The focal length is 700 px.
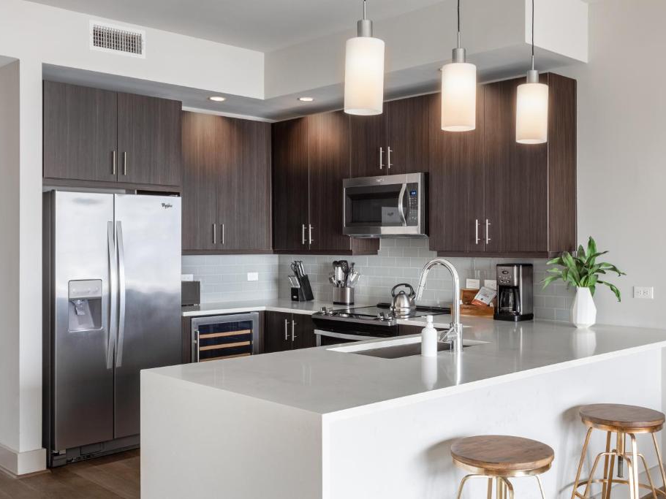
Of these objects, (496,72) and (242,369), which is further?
(496,72)

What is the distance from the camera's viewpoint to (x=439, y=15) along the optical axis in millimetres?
4215

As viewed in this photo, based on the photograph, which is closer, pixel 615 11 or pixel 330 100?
pixel 615 11

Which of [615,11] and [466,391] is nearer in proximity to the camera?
[466,391]

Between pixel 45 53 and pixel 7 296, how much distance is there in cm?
152

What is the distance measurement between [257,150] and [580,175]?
267 cm

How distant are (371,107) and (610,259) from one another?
8.19 feet

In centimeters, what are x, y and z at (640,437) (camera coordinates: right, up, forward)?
(171, -105, 386)

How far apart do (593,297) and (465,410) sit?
1.89 m

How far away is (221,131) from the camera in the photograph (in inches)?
220

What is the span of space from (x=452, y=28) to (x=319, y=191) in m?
1.78

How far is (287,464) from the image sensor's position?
7.08 feet

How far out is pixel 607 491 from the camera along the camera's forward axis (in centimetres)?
341

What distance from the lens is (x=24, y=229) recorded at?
14.0 ft

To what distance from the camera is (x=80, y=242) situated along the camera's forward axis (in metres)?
4.42

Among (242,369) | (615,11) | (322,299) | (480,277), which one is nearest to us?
(242,369)

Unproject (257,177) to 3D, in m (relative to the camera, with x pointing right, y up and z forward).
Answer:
(-0.63, 0.60, 5.84)

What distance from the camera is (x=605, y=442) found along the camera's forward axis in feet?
11.8

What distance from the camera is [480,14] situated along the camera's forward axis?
4.03 meters

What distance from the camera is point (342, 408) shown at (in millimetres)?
2062

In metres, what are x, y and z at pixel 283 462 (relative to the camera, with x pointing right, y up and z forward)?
(-0.15, -0.66, 2.18)

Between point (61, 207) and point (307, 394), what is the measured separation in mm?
2708

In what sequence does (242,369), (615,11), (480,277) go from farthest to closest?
(480,277) > (615,11) > (242,369)
